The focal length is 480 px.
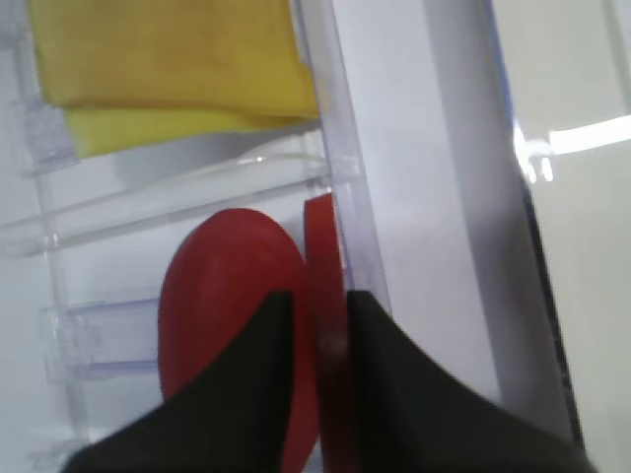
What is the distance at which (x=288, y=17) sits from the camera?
16.4 cm

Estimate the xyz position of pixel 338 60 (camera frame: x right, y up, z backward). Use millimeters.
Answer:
(8, 58, -183)

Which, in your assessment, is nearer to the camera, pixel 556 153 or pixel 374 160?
pixel 556 153

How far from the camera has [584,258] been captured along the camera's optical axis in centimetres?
14.9

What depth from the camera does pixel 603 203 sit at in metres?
0.15

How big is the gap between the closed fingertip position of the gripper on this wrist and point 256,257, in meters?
0.04

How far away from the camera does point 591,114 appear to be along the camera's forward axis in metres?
0.15

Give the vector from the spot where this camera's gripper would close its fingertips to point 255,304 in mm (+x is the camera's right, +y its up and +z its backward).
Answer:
(-19, 1, -24)

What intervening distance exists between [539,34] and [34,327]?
27.6 cm

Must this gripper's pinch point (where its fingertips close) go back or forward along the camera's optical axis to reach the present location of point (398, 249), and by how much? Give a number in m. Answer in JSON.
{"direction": "forward", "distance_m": 0.056}

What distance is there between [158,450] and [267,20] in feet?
0.46

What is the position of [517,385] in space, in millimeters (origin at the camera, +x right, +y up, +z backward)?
(66, -57, -161)

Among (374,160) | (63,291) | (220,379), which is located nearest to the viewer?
(220,379)

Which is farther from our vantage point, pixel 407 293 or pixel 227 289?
pixel 407 293

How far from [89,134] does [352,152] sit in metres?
0.09

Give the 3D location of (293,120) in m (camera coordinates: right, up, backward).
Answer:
(-0.009, 0.035, -0.180)

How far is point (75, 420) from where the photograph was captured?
0.831 ft

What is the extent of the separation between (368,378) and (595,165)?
10.5 cm

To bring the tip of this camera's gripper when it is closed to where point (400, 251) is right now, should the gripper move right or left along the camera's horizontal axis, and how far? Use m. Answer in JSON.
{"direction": "right", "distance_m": 0.030}

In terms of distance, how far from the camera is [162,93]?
0.455 ft

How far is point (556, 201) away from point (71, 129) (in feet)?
0.47

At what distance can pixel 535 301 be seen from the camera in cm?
15.8

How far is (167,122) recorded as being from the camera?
0.14m

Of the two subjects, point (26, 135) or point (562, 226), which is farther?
point (26, 135)

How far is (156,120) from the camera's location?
139 mm

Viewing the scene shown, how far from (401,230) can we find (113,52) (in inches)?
4.28

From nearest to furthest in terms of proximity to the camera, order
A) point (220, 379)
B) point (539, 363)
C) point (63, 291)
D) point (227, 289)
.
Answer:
1. point (220, 379)
2. point (227, 289)
3. point (539, 363)
4. point (63, 291)
